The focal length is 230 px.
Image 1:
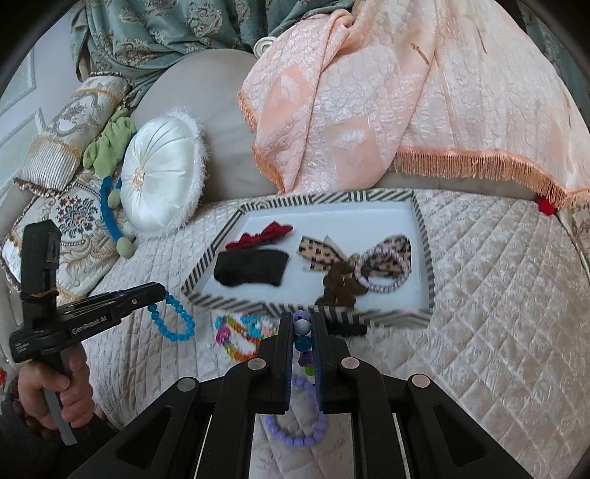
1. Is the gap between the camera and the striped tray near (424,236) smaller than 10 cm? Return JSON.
{"result": false}
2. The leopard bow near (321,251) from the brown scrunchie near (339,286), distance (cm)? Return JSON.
{"result_cm": 6.0}
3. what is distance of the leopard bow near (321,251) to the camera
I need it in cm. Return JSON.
{"result_cm": 28.9}
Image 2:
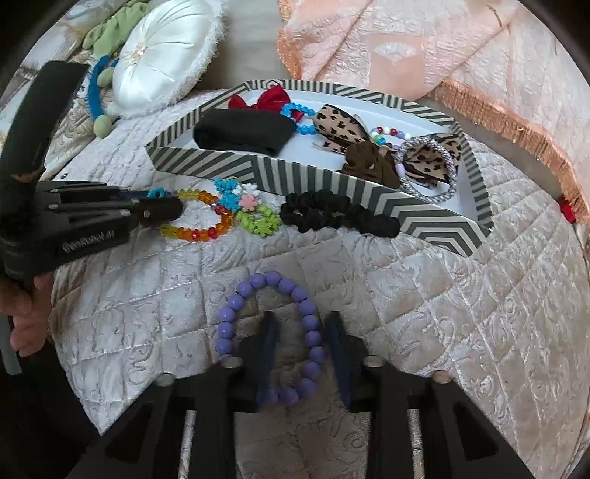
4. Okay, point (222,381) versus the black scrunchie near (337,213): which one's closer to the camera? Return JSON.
{"result": "point (222,381)"}
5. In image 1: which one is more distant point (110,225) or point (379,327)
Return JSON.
{"result": "point (110,225)"}
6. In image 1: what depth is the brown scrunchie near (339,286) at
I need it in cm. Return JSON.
{"result_cm": 24.9}
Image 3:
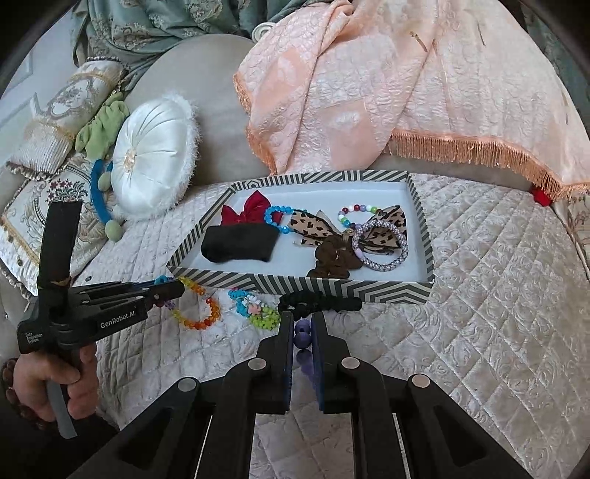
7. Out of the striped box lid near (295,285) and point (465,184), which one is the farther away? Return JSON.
{"result": "point (465,184)"}
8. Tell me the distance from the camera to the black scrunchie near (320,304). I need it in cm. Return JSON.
{"result_cm": 21.7}
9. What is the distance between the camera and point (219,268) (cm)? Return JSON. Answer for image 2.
{"result_cm": 14.4}
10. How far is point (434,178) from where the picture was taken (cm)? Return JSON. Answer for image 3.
{"result_cm": 35.9}
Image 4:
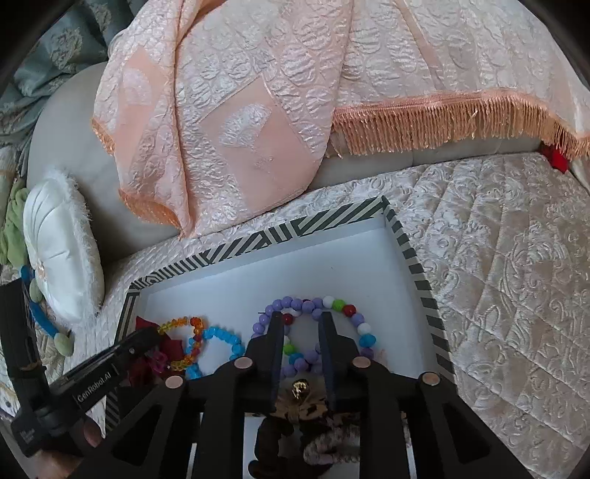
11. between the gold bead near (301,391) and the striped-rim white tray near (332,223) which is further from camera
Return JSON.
{"result": "striped-rim white tray"}
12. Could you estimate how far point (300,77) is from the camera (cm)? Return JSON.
{"result_cm": 15.0}
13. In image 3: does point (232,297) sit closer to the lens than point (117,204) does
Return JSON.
{"result": true}
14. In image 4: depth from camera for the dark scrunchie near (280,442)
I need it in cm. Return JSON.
{"result_cm": 10.7}
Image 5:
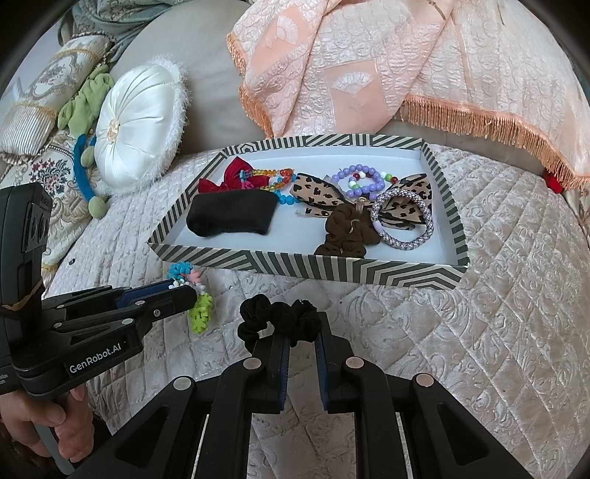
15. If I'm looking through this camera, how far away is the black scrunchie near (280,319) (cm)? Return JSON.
{"result_cm": 11.3}
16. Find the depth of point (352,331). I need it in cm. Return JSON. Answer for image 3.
{"result_cm": 20.3}
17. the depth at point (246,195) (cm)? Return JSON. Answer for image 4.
{"result_cm": 26.1}
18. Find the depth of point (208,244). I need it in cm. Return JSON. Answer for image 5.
{"result_cm": 25.7}
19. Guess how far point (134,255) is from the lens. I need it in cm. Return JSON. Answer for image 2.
{"result_cm": 15.1}
